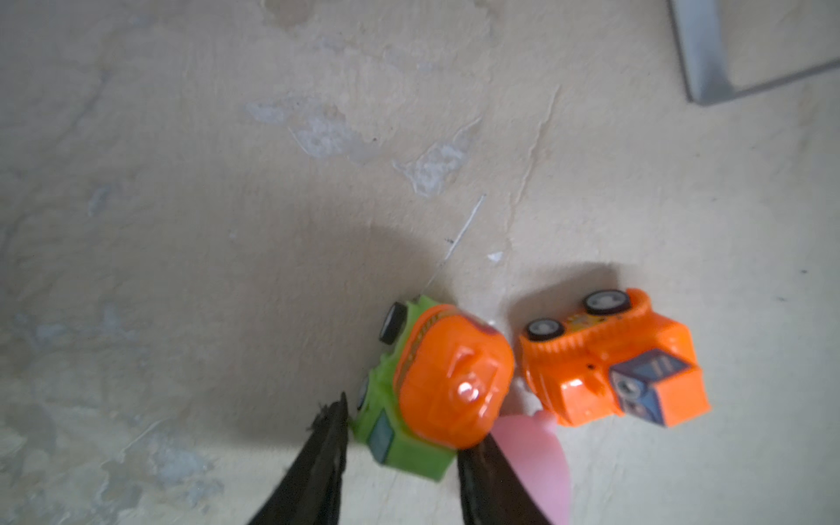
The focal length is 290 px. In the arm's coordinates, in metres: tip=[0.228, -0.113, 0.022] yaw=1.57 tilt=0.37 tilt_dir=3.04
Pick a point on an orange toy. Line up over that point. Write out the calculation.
Orange toy: pixel (453, 376)
Where the gripper would land: (400, 423)
Offset right in the image ≈ 0.011 m
Offset up in the image ≈ 0.027 m
Image right, in the arm's axes = (cos(yaw), sin(yaw)) = (cos(1.57), sin(1.57)) = (0.001, 1.000)
Image up, in the arm's axes = (-sin(yaw), cos(yaw)) = (-1.000, 0.001)
Move = offset right × image right + offset up × image up = 0.011 × (0.001, 1.000) + 0.027 × (-1.000, 0.001) = (-0.027, 0.011) m
New position = tip + move = (0.228, -0.113) + (-0.027, 0.011) = (0.201, -0.102) m
Length of the move = √((-0.027)² + 0.011²) = 0.029 m
Lined up to begin with (within 0.02 m)? 0.029 ≥ 0.02, so no
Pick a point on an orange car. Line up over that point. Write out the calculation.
Orange car: pixel (610, 362)
Where the gripper would land: (400, 423)
Offset right in the image ≈ 0.058 m
Offset up in the image ≈ 0.023 m
Image right, in the arm's axes = (cos(yaw), sin(yaw)) = (cos(1.57), sin(1.57)) = (0.001, 1.000)
Image up, in the arm's axes = (-sin(yaw), cos(yaw)) = (-1.000, 0.001)
Move = offset right × image right + offset up × image up = 0.058 × (0.001, 1.000) + 0.023 × (-1.000, 0.001) = (-0.023, 0.058) m
New position = tip + move = (0.228, -0.113) + (-0.023, 0.058) = (0.205, -0.055) m
Length of the move = √((-0.023)² + 0.058²) = 0.062 m
Lined up to begin with (within 0.02 m)? 0.062 ≥ 0.02, so no
